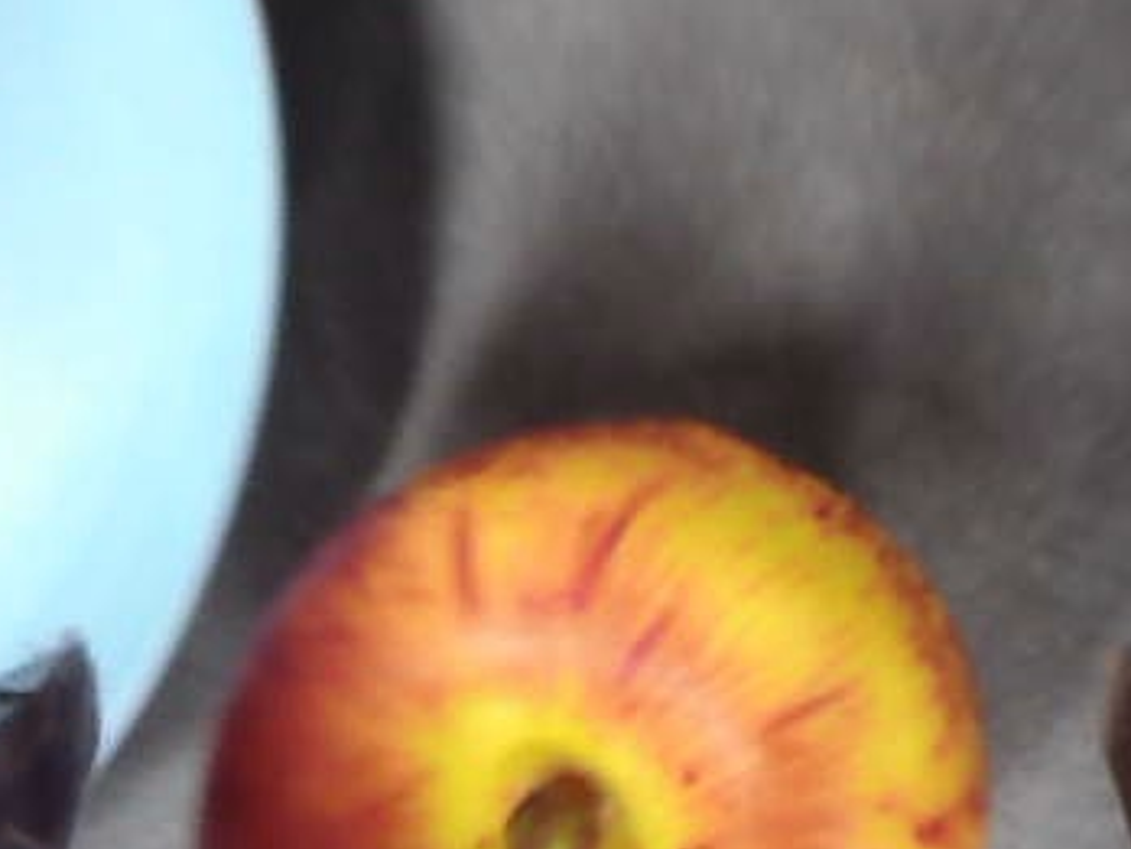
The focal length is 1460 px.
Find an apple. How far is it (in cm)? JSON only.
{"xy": [602, 772], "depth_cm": 11.5}
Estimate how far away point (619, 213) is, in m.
0.174
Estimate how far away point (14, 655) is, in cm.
17.6
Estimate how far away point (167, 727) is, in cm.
18.3
